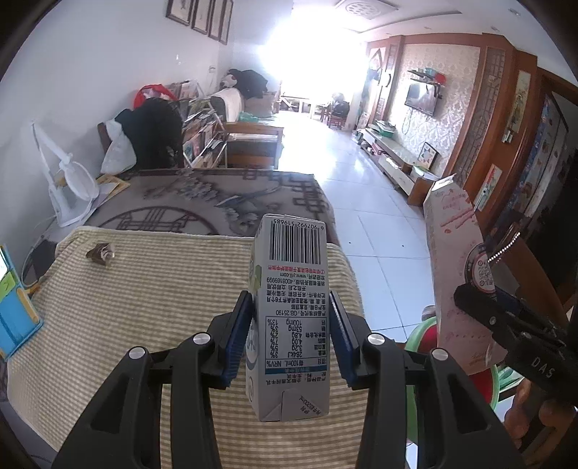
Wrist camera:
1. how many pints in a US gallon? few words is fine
8 pints
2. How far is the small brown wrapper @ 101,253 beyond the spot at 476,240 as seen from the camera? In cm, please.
22.5 cm
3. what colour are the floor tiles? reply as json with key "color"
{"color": "white"}
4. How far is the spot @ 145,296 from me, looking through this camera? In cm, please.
33.4 cm
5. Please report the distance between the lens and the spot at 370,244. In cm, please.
169.8 cm
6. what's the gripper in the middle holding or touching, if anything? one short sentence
It's holding a silvery rectangular packet with a barcode on it.
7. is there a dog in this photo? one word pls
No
